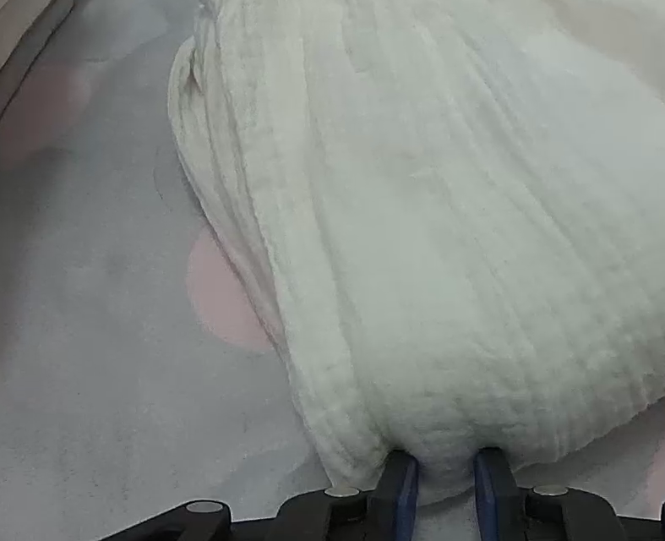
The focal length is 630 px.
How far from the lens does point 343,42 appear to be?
0.203 m

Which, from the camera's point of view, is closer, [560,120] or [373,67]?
[560,120]

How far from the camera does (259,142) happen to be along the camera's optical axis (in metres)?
0.193

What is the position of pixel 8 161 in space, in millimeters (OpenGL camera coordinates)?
(-159, 54, -273)

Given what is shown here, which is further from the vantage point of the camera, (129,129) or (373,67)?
(129,129)

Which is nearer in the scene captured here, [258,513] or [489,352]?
[489,352]

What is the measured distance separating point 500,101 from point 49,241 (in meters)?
0.181

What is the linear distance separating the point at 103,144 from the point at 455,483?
0.208 metres

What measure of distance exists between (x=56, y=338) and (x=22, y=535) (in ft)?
0.234

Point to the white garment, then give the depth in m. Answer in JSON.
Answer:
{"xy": [531, 155], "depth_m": 0.164}

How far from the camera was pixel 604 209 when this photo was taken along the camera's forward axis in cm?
15.2

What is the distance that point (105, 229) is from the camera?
0.238m

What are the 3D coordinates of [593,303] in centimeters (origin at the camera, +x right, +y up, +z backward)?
(6.3, -0.8, -14.2)

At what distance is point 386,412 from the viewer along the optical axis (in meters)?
0.140

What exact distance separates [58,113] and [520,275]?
241 mm

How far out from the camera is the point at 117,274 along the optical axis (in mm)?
226

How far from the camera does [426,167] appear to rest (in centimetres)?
17.1

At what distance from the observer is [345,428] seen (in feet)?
0.467
